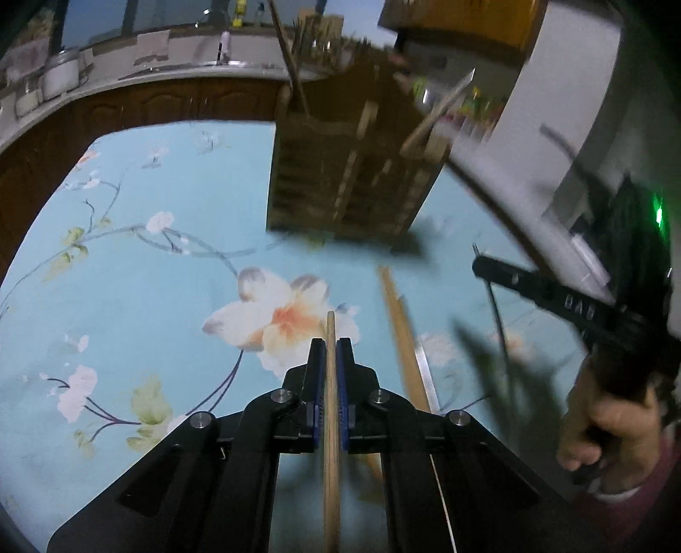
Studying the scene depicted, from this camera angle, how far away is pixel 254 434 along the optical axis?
0.062 meters

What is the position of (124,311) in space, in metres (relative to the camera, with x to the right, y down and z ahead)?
(-0.156, 0.025, 0.156)

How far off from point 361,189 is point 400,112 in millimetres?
97

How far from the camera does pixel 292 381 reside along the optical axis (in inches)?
3.67

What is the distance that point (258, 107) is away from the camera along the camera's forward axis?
0.973 metres

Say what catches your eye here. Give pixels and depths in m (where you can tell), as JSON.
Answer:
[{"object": "wooden chopstick", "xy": [330, 409]}, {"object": "slatted wooden utensil holder", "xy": [353, 187], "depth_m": 0.222}, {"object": "kitchen counter", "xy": [149, 72]}, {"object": "metal chopstick", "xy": [426, 374], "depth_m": 0.190}, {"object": "light blue flowered cloth", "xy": [128, 264], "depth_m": 0.183}]

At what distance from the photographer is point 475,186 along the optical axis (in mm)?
519

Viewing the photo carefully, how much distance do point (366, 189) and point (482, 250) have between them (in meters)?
0.232

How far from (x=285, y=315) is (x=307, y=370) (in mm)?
102

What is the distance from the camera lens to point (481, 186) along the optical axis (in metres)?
0.500

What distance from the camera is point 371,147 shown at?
0.191 meters

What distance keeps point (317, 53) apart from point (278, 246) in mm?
1485

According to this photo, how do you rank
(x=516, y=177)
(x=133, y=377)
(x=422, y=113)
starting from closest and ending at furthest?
(x=133, y=377)
(x=422, y=113)
(x=516, y=177)

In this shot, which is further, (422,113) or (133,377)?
(422,113)

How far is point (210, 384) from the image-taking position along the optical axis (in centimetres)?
14.7

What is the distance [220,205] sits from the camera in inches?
10.29

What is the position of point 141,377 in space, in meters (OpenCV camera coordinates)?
(-0.122, 0.065, 0.132)

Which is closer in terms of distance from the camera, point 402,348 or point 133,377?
point 133,377
